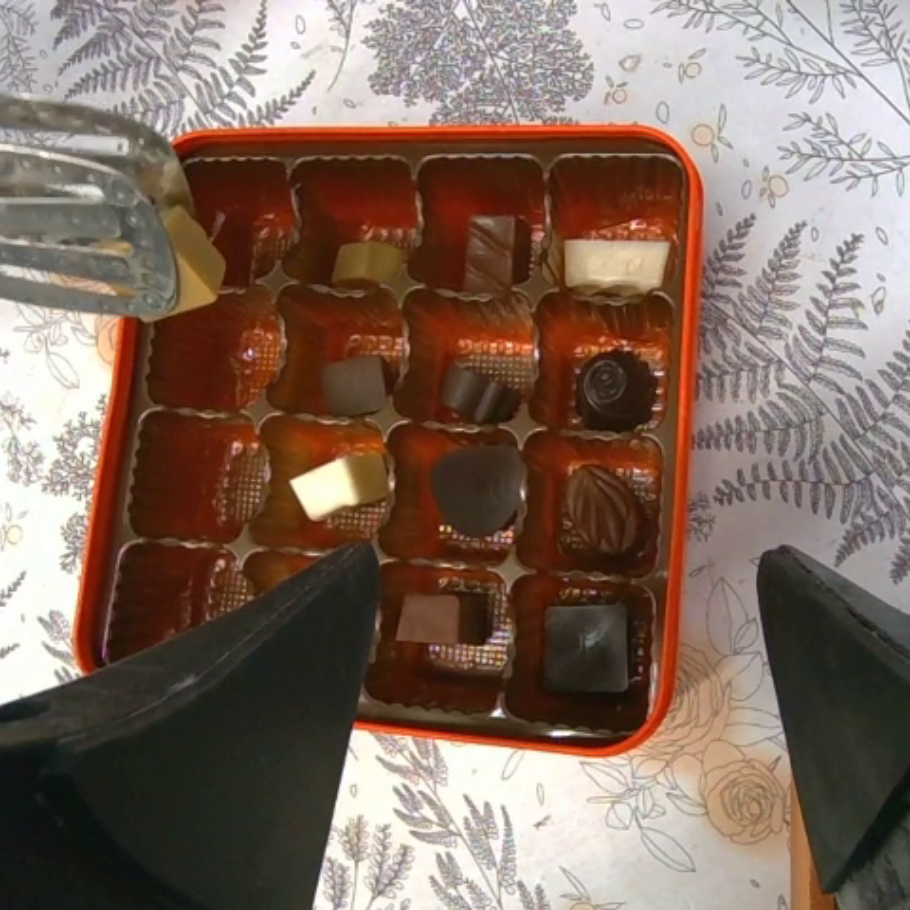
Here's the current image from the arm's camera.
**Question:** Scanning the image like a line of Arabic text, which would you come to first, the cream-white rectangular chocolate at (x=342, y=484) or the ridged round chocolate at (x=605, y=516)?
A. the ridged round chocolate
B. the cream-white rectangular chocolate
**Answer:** A. the ridged round chocolate

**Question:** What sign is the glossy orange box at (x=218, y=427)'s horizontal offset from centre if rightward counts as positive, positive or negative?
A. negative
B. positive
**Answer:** A. negative

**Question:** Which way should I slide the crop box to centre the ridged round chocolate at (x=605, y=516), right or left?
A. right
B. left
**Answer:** A. right

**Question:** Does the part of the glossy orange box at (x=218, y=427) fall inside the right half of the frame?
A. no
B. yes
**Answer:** A. no

